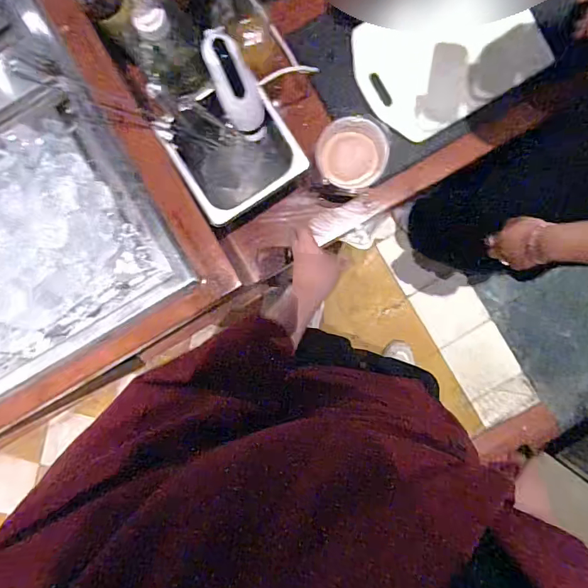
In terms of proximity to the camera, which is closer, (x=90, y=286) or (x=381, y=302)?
(x=90, y=286)

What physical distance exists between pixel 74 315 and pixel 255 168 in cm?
34.8

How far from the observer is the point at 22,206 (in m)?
0.632

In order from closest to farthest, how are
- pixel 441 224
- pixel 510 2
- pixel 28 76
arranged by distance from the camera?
pixel 28 76
pixel 510 2
pixel 441 224

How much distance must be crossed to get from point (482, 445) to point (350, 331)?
586 millimetres

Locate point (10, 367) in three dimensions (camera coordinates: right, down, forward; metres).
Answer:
(-0.413, 0.108, 0.644)

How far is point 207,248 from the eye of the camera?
0.616 meters

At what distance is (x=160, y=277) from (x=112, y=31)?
1.123ft

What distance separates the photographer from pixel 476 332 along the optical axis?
147.3 centimetres

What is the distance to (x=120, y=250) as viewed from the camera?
2.147 feet

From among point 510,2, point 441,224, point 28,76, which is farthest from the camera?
point 441,224

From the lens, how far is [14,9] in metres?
0.611

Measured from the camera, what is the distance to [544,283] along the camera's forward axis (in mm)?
1420

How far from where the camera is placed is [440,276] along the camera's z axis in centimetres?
144.4

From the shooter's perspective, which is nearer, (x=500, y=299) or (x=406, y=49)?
(x=406, y=49)

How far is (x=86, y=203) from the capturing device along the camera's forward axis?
2.097 feet

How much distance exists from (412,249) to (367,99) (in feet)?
2.495

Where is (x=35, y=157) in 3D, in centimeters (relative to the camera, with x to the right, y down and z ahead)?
(-36.5, -19.3, 62.3)

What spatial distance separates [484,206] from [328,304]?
0.571m

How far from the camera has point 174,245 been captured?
60.5 centimetres

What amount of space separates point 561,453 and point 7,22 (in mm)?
1670

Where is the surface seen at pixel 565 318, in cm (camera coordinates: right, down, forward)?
(88.7, 7.9, 144.1)

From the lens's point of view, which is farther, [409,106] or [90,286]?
[409,106]
